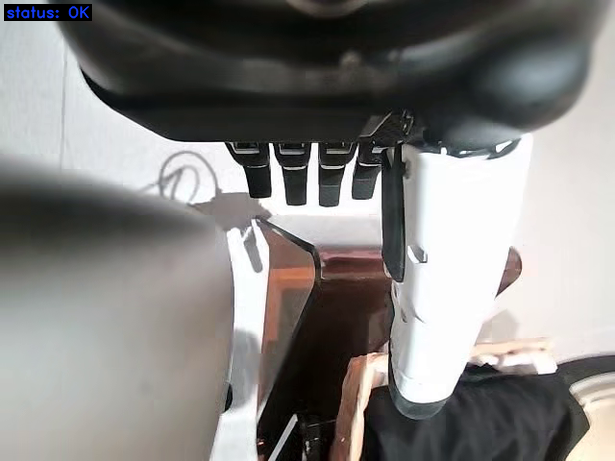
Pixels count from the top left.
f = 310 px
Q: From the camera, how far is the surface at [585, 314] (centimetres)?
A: From where the picture was taken, the surface at [585, 314] is about 88.4 cm away.
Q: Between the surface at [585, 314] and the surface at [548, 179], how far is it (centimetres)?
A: A string stretched from the surface at [548, 179] to the surface at [585, 314] would measure 40.6 cm.
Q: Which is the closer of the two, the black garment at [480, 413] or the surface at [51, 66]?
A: Between the surface at [51, 66] and the black garment at [480, 413], the nearer to the camera turns out to be the black garment at [480, 413].
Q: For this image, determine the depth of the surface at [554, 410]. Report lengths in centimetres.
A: From where the picture was taken, the surface at [554, 410] is about 27.9 cm away.
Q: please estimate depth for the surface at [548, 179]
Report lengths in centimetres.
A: Measured from the camera, the surface at [548, 179] is 85.4 cm away.
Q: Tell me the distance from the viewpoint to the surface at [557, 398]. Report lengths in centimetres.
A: The distance from the camera to the surface at [557, 398] comes out to 28.6 cm.
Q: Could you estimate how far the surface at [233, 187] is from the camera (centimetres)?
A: Judging by eye, the surface at [233, 187] is 59.6 cm from the camera.
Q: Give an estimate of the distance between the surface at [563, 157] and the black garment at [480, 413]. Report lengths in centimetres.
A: Straight-line distance, the surface at [563, 157] to the black garment at [480, 413]: 89.7 cm.
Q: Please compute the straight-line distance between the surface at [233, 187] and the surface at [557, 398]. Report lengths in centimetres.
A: The distance separating the surface at [233, 187] and the surface at [557, 398] is roughly 54.7 cm.
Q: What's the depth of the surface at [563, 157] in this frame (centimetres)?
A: The surface at [563, 157] has a depth from the camera of 87.1 cm.
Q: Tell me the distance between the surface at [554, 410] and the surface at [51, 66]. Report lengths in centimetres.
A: The straight-line distance between the surface at [554, 410] and the surface at [51, 66] is 81.9 cm.
